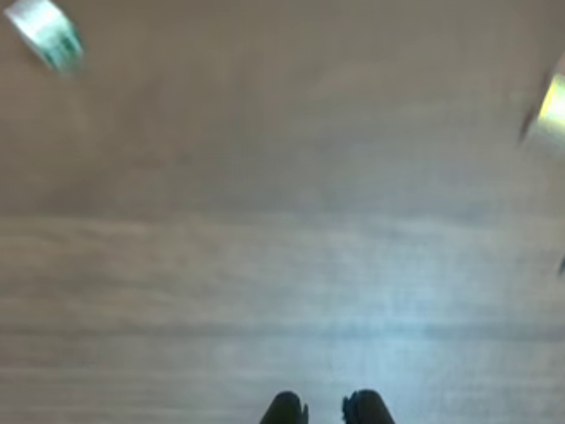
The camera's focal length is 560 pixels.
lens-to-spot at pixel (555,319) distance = 34 cm
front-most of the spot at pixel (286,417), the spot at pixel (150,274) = The spot at pixel (286,417)
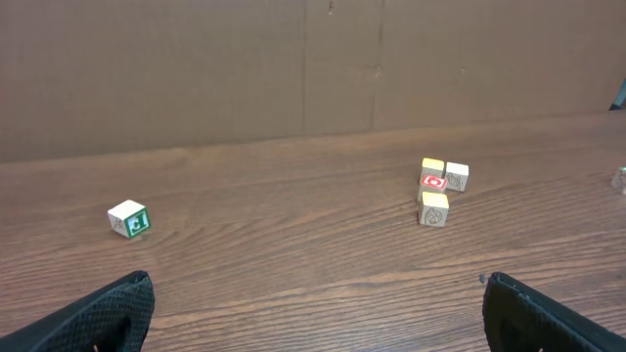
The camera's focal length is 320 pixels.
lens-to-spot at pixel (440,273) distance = 33 cm
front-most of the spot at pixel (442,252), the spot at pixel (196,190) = The spot at pixel (442,252)
